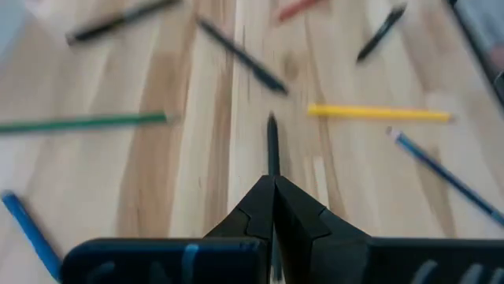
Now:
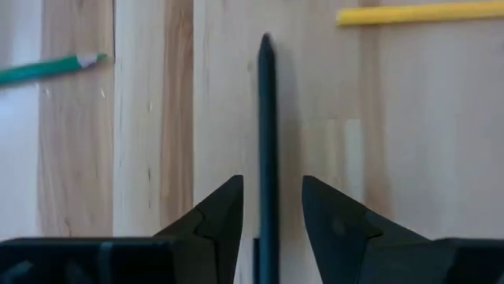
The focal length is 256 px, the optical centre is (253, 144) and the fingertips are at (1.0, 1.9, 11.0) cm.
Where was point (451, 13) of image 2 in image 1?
[361, 112]
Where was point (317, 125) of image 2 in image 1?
[299, 160]
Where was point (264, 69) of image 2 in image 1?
[271, 128]
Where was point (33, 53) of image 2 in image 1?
[134, 107]
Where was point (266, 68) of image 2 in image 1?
[272, 128]
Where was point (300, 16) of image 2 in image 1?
[288, 107]
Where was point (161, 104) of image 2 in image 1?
[210, 143]
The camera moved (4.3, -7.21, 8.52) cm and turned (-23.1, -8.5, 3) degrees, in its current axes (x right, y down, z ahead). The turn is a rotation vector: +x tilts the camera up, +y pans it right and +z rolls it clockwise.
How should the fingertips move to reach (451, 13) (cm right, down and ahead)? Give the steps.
In image 1: (361, 112)
Lens distortion: small, but the parallax is too slight for a reliable depth
Depth by eye ≈ 12.9 cm
Right of the camera ≈ 10.1 cm
Down from the camera ≈ -6.7 cm
From the fingertips = (right, down, depth) − fingertips = (10.1, -6.7, 12.9) − (1.0, 1.9, 11.0) = (9.1, -8.6, 1.9) cm
Between the fingers? no
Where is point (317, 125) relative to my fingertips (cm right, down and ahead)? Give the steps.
In image 1: (299, 160)
Lens distortion: small
With the camera's turn undone = (299, 160) rotated by (23.1, 8.5, -3) degrees = (342, 48)
Disparity in y = 48 − 125 = -77 px
Pixels from centre = 48 − 144 = -96 px
Depth = (focal length × move down − pixels from centre × move ahead) ÷ disparity = (256 × (-7.21) − (-96) × 8.52) ÷ (-77) = (-1845.76 − (-817.92)) ÷ (-77) = -1027.84 ÷ (-77) = 13.3 cm
Right of the camera = (x − centre x) × depth ÷ focal length = (317 − 253) × 13.3 ÷ 256 = 3.3 cm
Down from the camera = (y − centre y) × depth ÷ focal length = (125 − 144) × 13.3 ÷ 256 = -1.0 cm
From the fingertips = (right, down, depth) − fingertips = (3.3, -1.0, 13.3) − (1.0, 1.9, 11.0) = (2.3, -2.9, 2.3) cm
Between the fingers? no
